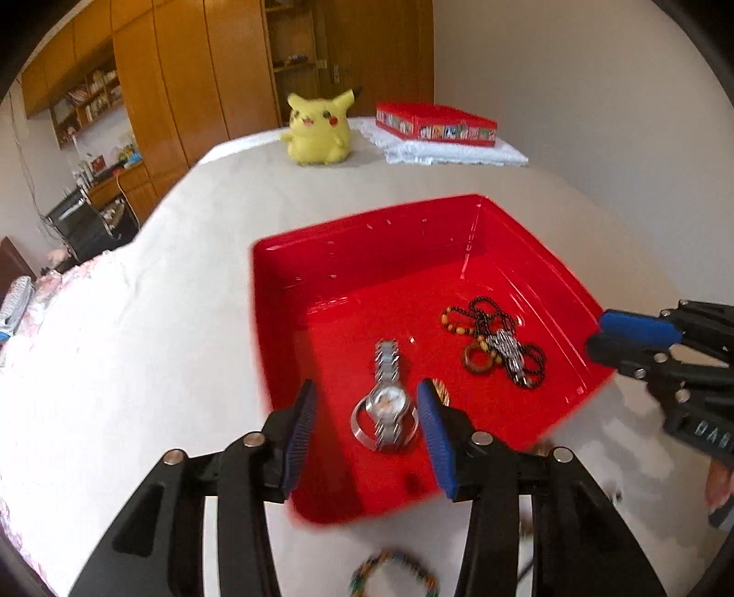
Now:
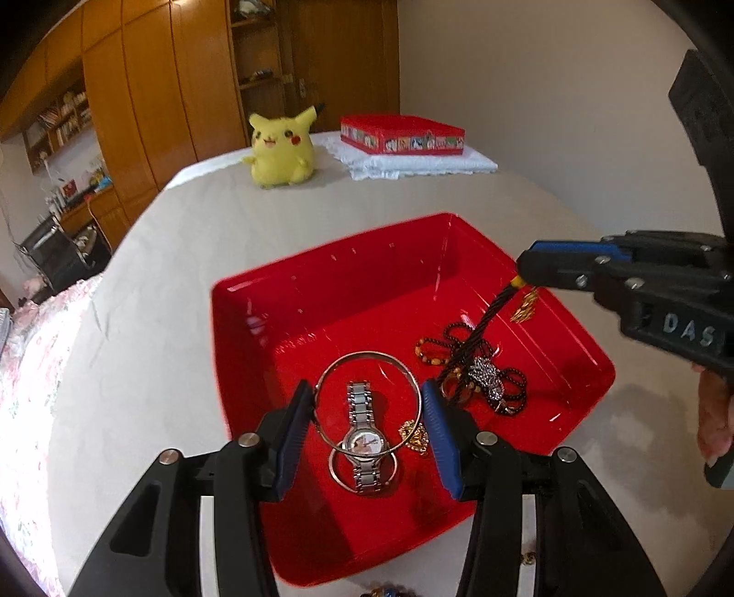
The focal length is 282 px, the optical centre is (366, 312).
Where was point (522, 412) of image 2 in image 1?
[539, 387]
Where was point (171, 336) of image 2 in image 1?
[203, 295]
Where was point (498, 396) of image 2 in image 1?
[518, 368]
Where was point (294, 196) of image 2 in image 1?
[330, 174]
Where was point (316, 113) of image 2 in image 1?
[354, 97]
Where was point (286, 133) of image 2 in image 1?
[324, 114]
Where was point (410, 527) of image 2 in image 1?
[425, 488]
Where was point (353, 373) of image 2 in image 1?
[381, 334]
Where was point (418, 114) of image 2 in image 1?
[451, 105]
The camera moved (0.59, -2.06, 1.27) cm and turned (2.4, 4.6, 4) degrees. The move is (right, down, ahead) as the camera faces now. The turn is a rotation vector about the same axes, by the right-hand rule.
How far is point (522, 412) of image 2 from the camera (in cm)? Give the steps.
Same point in image 1: (539, 387)
Lens distortion: too large to triangulate
Depth by eye ~ 19.6 cm
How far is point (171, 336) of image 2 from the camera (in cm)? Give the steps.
Same point in image 1: (203, 295)
Lens distortion: too large to triangulate
Depth by eye ~ 25.8 cm
